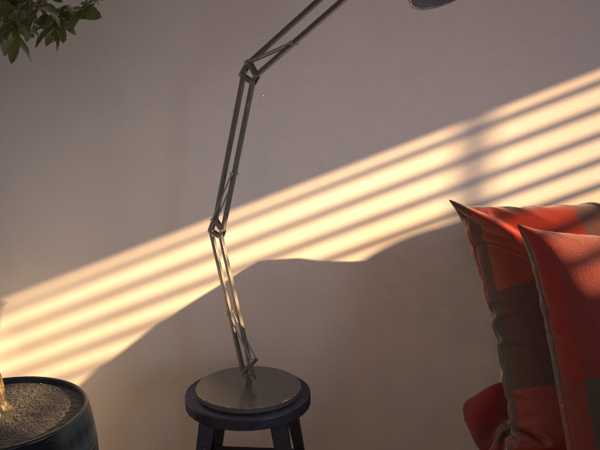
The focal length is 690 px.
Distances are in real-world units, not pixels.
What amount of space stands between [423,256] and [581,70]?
2.10ft

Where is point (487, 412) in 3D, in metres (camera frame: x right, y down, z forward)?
(0.50, 0.50, 1.79)

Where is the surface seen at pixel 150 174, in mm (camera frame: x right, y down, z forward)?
(-431, -144, 1998)

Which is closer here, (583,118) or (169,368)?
(583,118)

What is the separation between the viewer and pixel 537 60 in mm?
1862

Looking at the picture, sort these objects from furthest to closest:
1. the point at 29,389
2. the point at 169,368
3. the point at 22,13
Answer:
the point at 169,368, the point at 29,389, the point at 22,13

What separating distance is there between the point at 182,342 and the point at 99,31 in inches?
36.4

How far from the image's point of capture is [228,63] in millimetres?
1925

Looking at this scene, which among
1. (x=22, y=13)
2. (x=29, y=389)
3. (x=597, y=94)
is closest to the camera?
(x=22, y=13)

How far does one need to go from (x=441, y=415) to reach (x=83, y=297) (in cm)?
115

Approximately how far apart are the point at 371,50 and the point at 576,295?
0.88 meters

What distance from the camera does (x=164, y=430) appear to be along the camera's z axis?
84.3 inches

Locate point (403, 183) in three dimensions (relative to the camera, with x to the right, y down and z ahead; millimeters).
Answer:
(289, -115, 1946)

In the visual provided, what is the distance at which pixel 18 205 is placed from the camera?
2047 millimetres

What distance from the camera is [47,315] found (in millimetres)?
2102

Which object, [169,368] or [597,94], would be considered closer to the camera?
[597,94]

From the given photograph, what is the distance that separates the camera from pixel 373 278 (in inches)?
78.8

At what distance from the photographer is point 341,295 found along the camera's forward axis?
202cm

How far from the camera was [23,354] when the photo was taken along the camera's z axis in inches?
84.0

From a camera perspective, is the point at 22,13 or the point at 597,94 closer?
the point at 22,13

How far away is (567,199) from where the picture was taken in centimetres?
192

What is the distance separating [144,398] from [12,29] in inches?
47.4

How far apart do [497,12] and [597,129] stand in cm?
41
